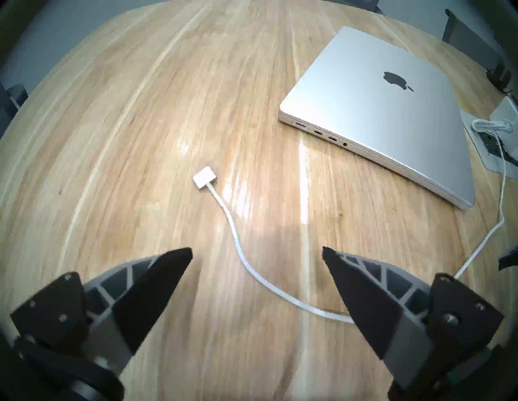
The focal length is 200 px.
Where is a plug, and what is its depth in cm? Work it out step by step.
Position in the image: (205, 176)
Edge pixels: (195, 184), (213, 171)
Size in the image = sqrt((213 - 195)^2 + (184 - 171)^2) = 22 px
Physical size ≈ 1.8 cm
Distance from the camera = focal length * physical size / size in the image = 200 * 1.8 / 22 = 16.4 cm
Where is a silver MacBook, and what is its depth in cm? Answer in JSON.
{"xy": [369, 98], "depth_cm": 20.5}
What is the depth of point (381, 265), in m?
0.078
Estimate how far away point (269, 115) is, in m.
0.207
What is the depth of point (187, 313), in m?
0.123
